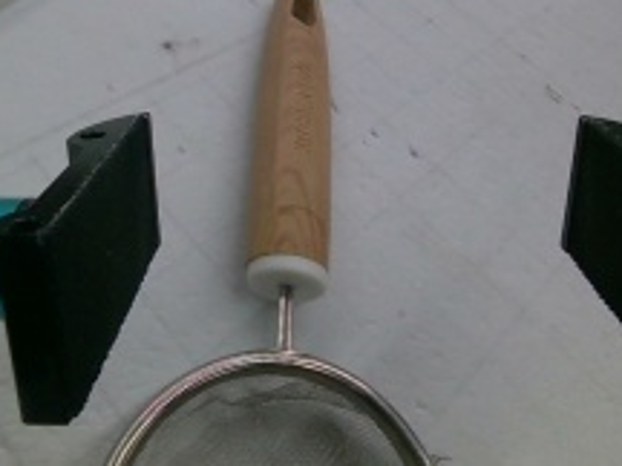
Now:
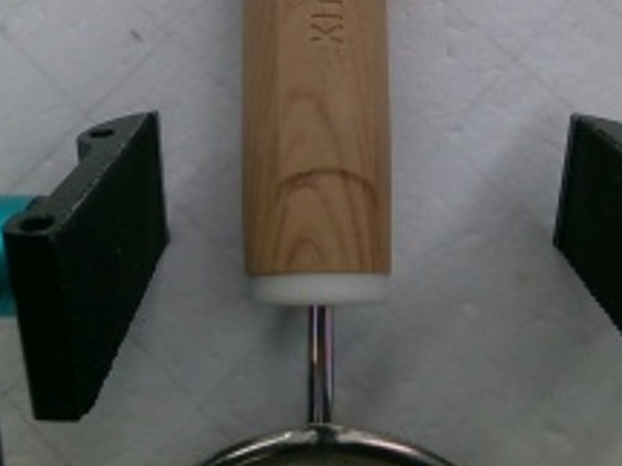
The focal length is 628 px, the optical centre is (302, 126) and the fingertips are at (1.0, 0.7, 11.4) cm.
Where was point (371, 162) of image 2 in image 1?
[322, 210]
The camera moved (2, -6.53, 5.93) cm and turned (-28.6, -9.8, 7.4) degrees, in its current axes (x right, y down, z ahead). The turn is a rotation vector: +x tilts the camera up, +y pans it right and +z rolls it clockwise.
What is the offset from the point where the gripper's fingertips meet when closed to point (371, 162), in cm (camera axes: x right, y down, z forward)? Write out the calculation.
In image 1: (322, 210)
Lens distortion: small
With the camera's turn undone = (322, 210) rotated by (28.6, 9.8, -7.4) degrees = (428, -128)
Parallax in y = -128 - 162 = -290 px
Pixels from centre = -128 - 126 = -254 px
Depth = (focal length * move down - pixels from centre * move ahead) / parallax = (628 * (-6.53) - (-254) * 5.93) / (-290) = (-4100.84 - (-1506.22)) / (-290) = -2594.62 / (-290) = 8.9 cm
Right of the camera = (x - centre x) * depth / focal length = (371 - 302) * 8.9 / 628 = 1.0 cm
Down from the camera = (y - centre y) * depth / focal length = (162 - 126) * 8.9 / 628 = 0.5 cm
From the fingertips = (right, down, depth) - fingertips = (1.0, 0.5, 8.9) - (1.0, 0.7, 11.4) = (0.0, -0.2, -2.5) cm
Is that point where the fingertips would close? yes
